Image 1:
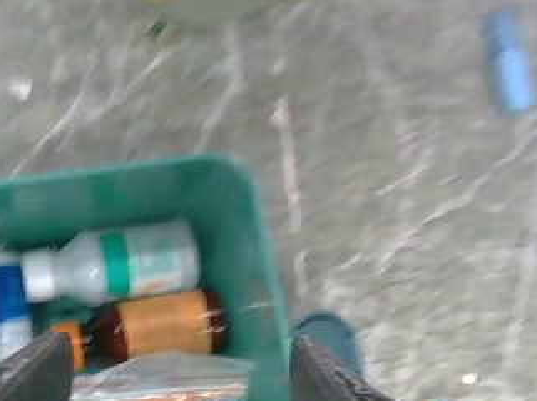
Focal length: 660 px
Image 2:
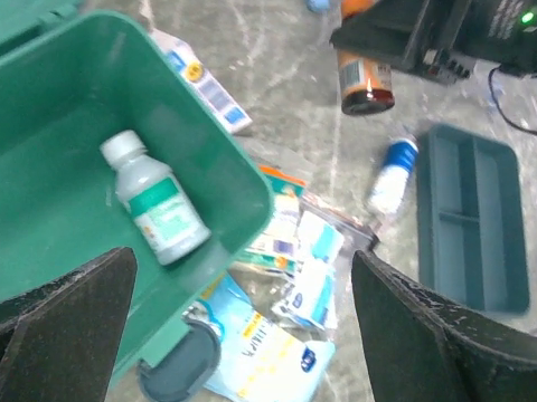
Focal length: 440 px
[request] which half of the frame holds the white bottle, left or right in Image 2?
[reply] Left.
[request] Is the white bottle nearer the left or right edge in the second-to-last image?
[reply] Left.
